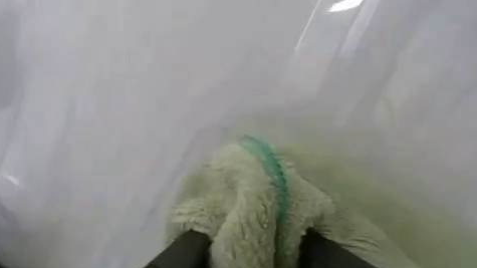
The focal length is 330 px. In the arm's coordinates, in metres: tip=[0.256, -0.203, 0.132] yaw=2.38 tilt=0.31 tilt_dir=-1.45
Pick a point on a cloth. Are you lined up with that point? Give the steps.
Cloth: pixel (250, 203)
Spot straight below the gripper: (252, 239)
Offset right in the picture ≈ 0.001 m
Offset up in the picture ≈ 0.015 m
Picture right, in the arm's axes = (cos(yaw), sin(yaw)) = (cos(2.38), sin(2.38)) = (-0.724, 0.690)
Picture up, in the arm's axes = (-sin(yaw), cos(yaw)) = (-0.690, -0.724)
Move = offset right × picture right + offset up × picture up = 0.001 × (-0.724, 0.690) + 0.015 × (-0.690, -0.724) = (-0.011, -0.010) m
Target = tip + move = (0.256, -0.203) + (-0.011, -0.010) = (0.245, -0.213) m
Distance to move = √((-0.011)² + (-0.010)²) = 0.015 m
Lined up (within 0.02 m)? 0.015 < 0.02, so yes
